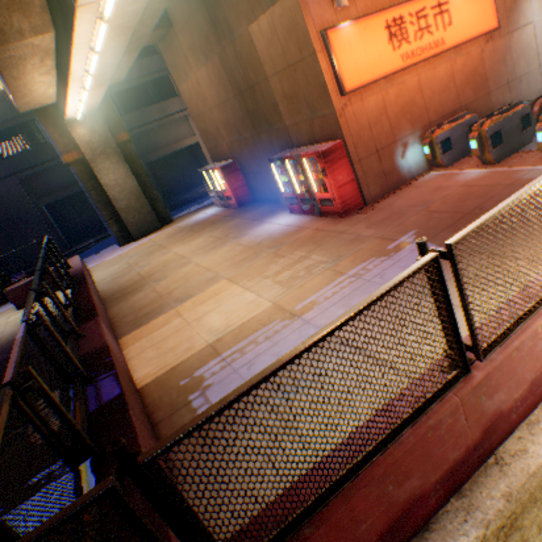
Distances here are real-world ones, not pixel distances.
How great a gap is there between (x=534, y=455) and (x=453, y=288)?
337cm

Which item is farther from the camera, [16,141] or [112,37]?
[16,141]

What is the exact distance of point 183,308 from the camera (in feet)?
35.8

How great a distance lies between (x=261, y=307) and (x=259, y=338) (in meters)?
1.32

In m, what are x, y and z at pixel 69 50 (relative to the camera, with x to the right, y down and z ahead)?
(-4.63, -5.16, 10.65)

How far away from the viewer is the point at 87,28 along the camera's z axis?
913 centimetres

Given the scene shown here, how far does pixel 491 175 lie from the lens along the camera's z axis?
1036cm

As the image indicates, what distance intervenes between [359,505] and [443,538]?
2.90ft

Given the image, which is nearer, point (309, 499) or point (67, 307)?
point (309, 499)

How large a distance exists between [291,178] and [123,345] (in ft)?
23.4

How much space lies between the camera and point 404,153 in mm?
12572

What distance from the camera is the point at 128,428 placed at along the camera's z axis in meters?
5.11

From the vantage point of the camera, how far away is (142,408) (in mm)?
6799

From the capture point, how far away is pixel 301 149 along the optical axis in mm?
13520

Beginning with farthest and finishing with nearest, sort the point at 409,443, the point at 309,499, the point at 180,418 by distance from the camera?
the point at 180,418
the point at 409,443
the point at 309,499

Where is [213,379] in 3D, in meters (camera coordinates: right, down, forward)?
(-0.90, 1.81, 7.19)

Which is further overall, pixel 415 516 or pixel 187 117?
pixel 187 117

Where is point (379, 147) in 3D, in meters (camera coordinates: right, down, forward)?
(3.26, -3.63, 12.16)

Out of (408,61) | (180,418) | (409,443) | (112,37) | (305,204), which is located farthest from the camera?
(305,204)

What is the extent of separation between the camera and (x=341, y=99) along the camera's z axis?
1140 cm

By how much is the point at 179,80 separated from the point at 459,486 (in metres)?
20.9

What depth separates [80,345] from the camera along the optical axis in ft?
27.8

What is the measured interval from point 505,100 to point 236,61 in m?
9.57
